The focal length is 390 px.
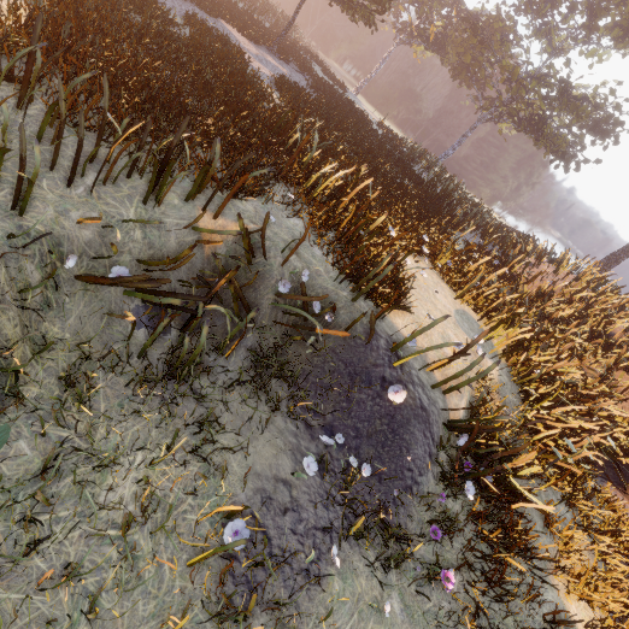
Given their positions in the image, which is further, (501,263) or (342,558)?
(501,263)

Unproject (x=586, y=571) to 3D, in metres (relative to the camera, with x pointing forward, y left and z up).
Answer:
(6.67, -4.21, -3.99)

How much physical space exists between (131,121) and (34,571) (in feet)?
19.1

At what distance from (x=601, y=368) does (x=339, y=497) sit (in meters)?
11.9

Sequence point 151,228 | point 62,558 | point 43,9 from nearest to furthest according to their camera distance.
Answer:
1. point 62,558
2. point 151,228
3. point 43,9

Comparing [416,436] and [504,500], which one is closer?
[416,436]

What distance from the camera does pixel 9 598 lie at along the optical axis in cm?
277

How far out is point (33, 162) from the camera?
13.1 ft

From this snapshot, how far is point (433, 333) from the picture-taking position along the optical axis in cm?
816

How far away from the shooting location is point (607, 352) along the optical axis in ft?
43.7

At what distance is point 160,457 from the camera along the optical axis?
4.07 m

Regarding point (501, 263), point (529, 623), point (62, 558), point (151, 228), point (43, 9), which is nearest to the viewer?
point (62, 558)

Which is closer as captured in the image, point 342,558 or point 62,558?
point 62,558

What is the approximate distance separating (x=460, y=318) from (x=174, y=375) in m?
7.43

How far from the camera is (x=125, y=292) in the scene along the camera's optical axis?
179 inches

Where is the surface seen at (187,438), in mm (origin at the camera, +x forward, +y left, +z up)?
(4397, 1458, -1391)

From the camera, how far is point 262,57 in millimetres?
16693

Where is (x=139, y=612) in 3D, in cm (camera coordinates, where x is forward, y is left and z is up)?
(322, 144, -242)

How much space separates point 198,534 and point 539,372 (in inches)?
322

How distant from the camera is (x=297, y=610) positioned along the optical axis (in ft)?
13.3

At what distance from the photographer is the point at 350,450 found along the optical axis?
19.3 feet

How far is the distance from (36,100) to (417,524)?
25.6 ft

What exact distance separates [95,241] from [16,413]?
1.93 metres
